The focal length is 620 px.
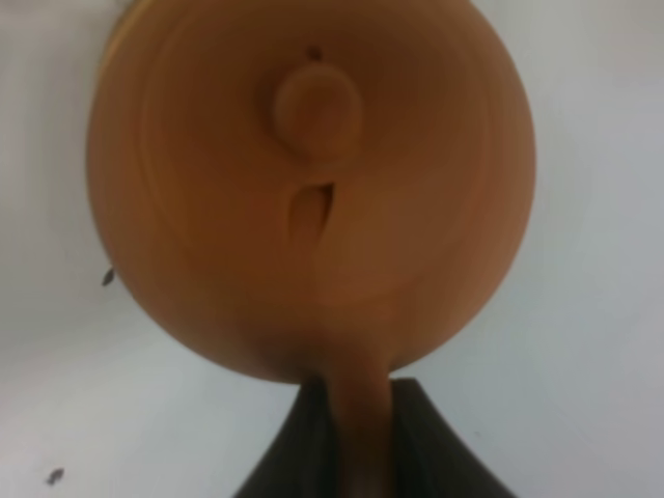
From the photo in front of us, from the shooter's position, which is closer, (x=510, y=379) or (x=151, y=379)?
(x=151, y=379)

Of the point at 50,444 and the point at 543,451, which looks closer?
the point at 50,444

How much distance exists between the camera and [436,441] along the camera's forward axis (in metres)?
0.091

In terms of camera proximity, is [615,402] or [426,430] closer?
[426,430]

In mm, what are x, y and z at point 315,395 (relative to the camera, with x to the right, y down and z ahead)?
(-2, 25, 108)

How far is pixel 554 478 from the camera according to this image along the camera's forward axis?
1.352ft

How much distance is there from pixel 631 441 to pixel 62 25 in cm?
40.7

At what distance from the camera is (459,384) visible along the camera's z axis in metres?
0.375

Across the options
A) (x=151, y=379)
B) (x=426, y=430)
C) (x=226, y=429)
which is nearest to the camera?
(x=426, y=430)

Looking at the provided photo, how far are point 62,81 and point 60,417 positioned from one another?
129 mm

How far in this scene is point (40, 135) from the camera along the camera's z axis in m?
0.175

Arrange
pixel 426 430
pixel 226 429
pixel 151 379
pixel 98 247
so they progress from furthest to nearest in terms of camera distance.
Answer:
1. pixel 226 429
2. pixel 151 379
3. pixel 98 247
4. pixel 426 430

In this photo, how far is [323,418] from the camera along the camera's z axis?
0.328ft

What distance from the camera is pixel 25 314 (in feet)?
0.656

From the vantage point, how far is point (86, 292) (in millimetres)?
217

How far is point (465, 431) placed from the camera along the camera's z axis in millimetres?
385

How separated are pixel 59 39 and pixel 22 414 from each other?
12.9 cm

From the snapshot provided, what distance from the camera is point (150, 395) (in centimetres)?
28.1

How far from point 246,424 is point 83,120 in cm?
24.6

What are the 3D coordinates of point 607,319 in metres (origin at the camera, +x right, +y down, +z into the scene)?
(0.165, 0.039, 0.375)

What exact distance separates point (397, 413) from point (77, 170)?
135 millimetres

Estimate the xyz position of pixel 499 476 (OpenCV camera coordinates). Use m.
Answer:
(0.108, 0.143, 0.402)

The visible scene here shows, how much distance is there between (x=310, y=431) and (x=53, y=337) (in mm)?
150
